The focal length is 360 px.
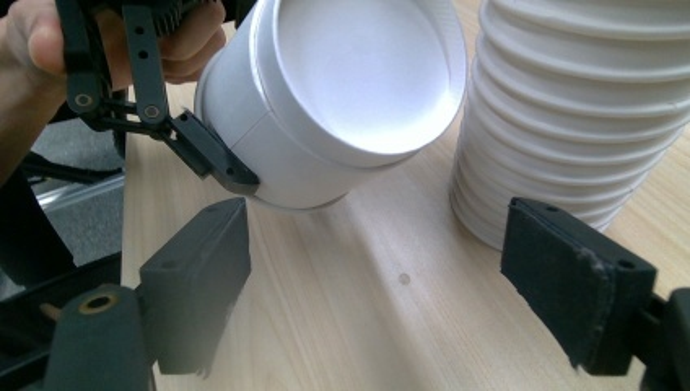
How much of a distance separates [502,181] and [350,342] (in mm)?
106

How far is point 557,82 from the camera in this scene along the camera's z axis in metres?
0.120

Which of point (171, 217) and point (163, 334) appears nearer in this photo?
point (163, 334)

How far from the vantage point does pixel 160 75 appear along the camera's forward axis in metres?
0.134

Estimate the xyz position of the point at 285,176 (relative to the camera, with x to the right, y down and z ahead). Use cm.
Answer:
(-2.2, -0.7, 13.2)

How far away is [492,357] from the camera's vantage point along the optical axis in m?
0.161

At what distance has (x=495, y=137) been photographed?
0.155 m

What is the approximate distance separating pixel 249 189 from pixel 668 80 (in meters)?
0.146

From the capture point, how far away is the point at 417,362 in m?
0.164

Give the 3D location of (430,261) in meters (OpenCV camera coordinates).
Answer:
(0.048, 0.037, 0.197)

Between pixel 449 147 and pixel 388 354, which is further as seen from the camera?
pixel 449 147

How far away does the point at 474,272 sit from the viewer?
0.623 feet

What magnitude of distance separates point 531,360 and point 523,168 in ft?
0.286

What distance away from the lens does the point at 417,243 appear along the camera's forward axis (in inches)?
8.08

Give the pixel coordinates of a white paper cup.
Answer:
(326,105)

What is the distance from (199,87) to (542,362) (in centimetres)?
19.2

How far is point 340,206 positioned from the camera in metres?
0.230
